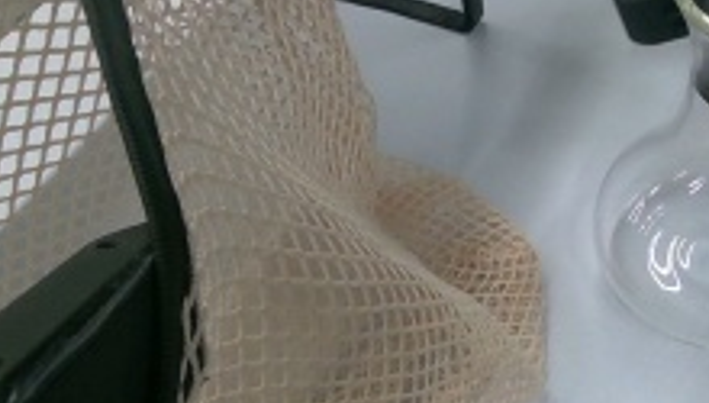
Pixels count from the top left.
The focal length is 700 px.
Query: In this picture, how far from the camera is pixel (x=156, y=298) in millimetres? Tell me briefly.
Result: About 86 mm.
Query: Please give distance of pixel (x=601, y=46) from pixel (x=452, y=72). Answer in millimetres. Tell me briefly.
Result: Roughly 75 mm in a straight line.
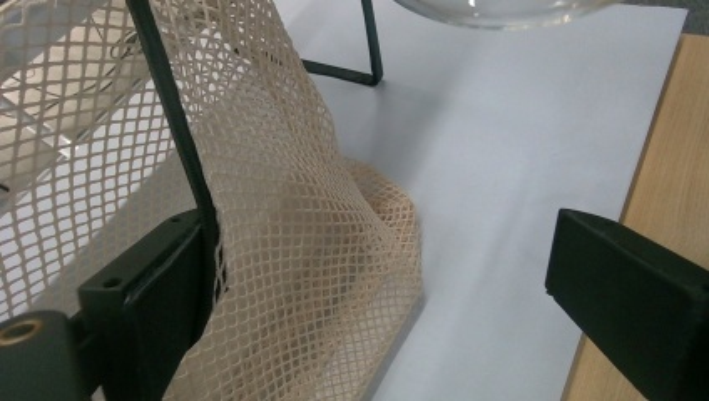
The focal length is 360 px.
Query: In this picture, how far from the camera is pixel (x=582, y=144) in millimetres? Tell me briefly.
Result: About 264 mm.
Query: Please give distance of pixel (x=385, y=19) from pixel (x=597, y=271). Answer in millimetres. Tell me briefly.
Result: Roughly 389 mm in a straight line.
